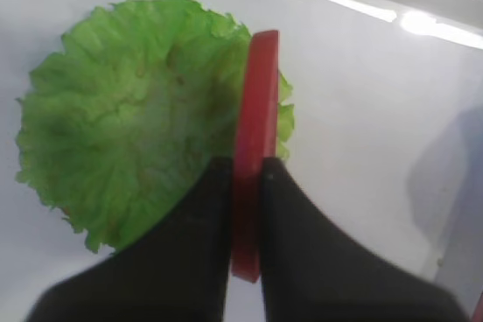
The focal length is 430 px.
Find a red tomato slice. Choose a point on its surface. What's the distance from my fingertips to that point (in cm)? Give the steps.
Where the fingertips would meet: pixel (246, 220), depth ≈ 11.9 cm
Red tomato slice: pixel (256, 108), depth ≈ 11.5 cm
Ahead = object depth − fingertip depth = 11.5 − 11.9 = -0.4 cm
Right of the fingertips ≈ 0.3 cm
Down from the fingertips ≈ -3.1 cm
Total distance = √(ahead² + right² + down²) = √((-0.4)² + 0.3² + (-3.1)²) = 3.1 cm
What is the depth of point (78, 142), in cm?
19.3
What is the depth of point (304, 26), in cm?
21.0
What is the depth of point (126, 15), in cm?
20.0
